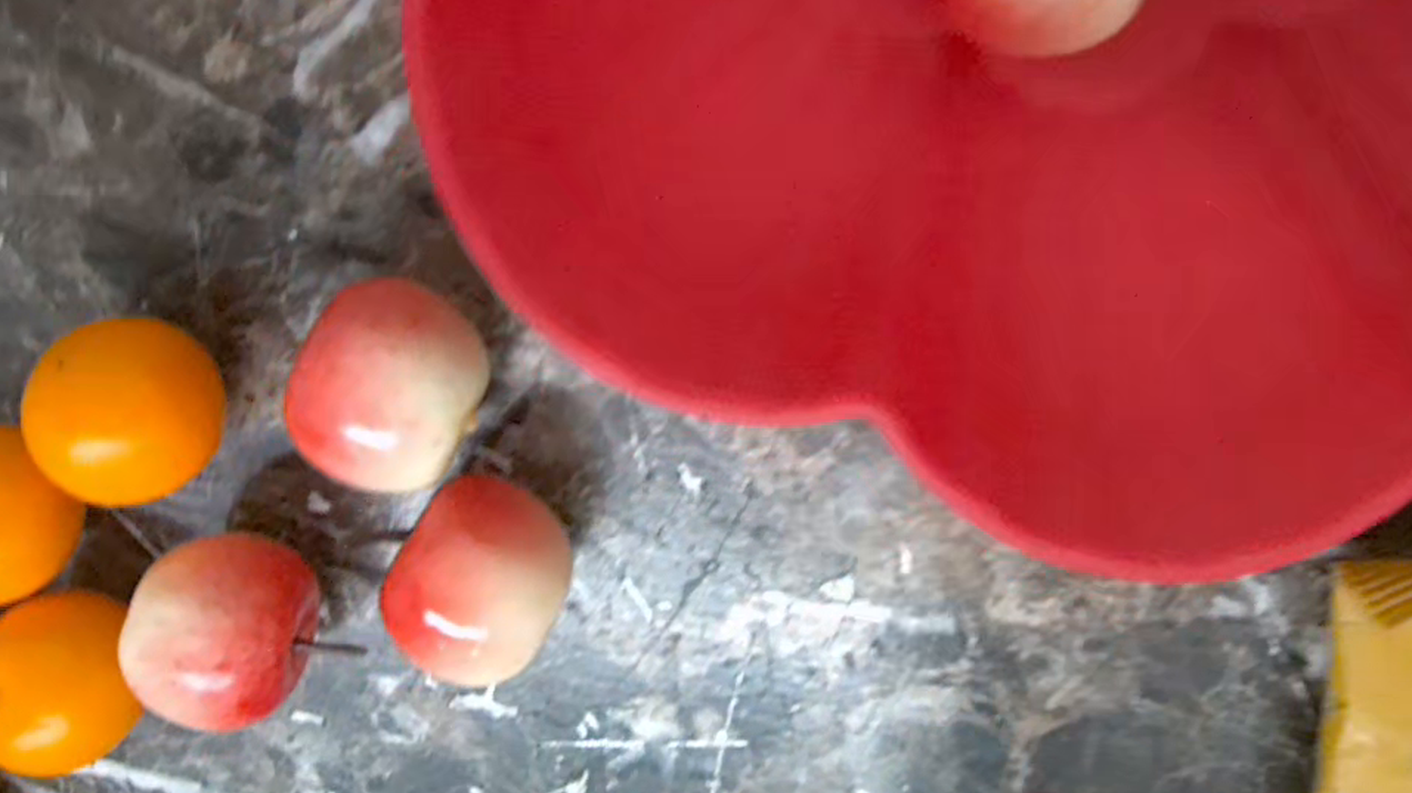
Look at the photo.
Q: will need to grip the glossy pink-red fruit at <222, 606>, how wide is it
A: Somewhere near 3 cm.
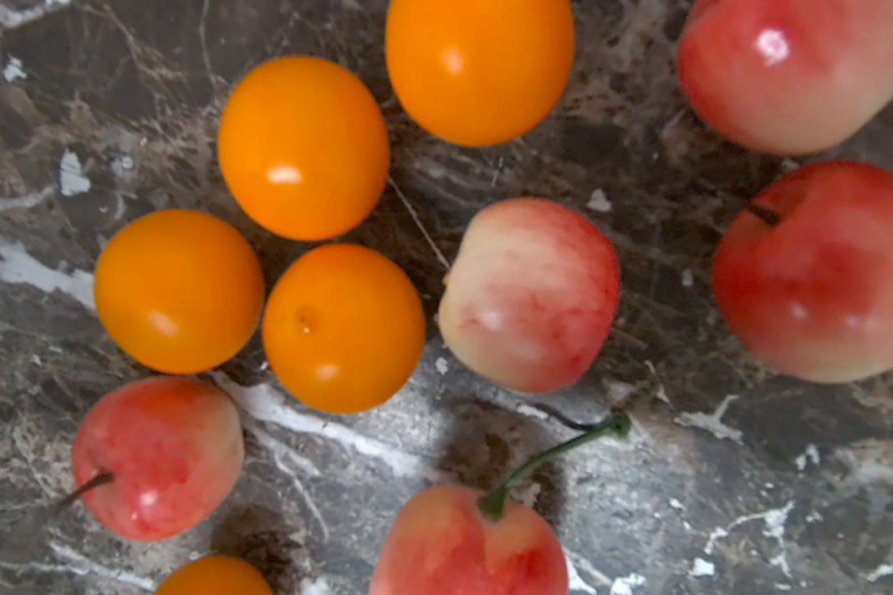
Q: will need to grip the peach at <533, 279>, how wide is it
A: Somewhere near 3 cm.
